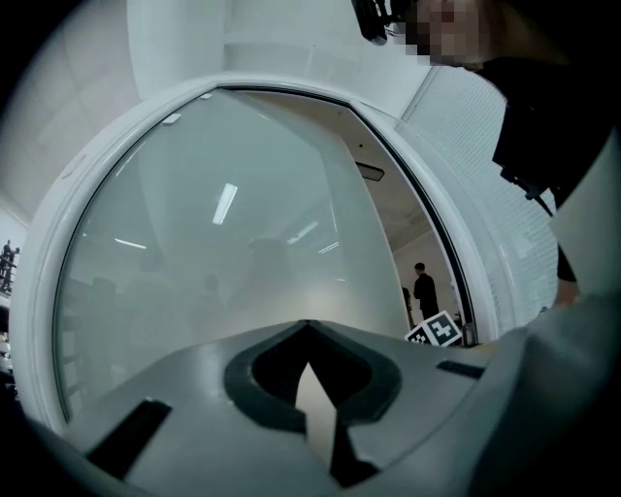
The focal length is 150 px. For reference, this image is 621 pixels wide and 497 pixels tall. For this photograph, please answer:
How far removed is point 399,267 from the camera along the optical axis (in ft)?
17.565

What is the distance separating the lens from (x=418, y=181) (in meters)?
0.398

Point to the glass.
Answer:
(244, 263)

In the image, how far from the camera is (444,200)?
32.8 centimetres

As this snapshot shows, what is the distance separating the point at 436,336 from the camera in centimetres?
20.3
